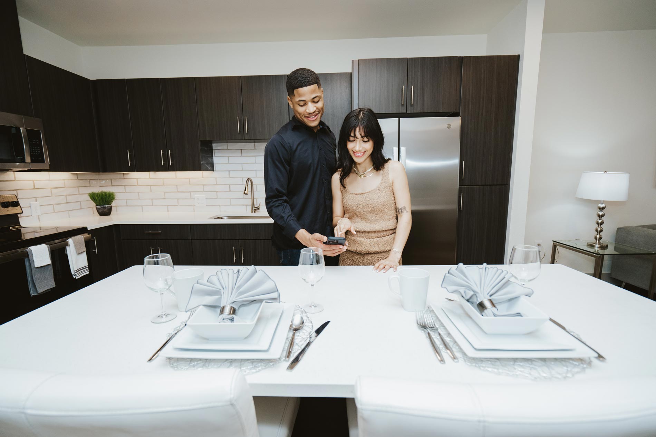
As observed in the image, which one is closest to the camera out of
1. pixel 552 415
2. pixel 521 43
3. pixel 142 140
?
pixel 552 415

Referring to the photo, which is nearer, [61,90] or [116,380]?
[116,380]

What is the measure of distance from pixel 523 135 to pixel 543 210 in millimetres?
1320

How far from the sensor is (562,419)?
40 cm

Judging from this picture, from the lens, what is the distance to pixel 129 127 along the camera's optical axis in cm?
313

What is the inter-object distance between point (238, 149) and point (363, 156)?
2172 mm

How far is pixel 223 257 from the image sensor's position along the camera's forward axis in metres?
3.05

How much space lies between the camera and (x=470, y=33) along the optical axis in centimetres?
324

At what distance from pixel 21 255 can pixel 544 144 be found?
4822mm

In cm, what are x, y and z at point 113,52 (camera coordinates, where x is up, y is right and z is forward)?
(186, -240, 340)

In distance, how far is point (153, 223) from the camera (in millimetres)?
3020

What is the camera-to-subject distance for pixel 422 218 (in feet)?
9.19

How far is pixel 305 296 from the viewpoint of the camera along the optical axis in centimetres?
111

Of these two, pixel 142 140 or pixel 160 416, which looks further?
pixel 142 140

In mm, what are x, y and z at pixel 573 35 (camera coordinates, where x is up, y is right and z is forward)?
(1986, 2662, 3305)

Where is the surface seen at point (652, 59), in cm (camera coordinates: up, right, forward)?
(174, 355, 333)

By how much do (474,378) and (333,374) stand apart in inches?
11.9

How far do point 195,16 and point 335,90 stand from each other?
4.65 feet

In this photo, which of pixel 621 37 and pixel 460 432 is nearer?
pixel 460 432

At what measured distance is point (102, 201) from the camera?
3.25 metres

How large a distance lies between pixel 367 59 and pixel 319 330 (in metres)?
2.64

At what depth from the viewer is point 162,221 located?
3.00 metres

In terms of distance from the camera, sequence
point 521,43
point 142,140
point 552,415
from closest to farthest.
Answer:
point 552,415, point 521,43, point 142,140
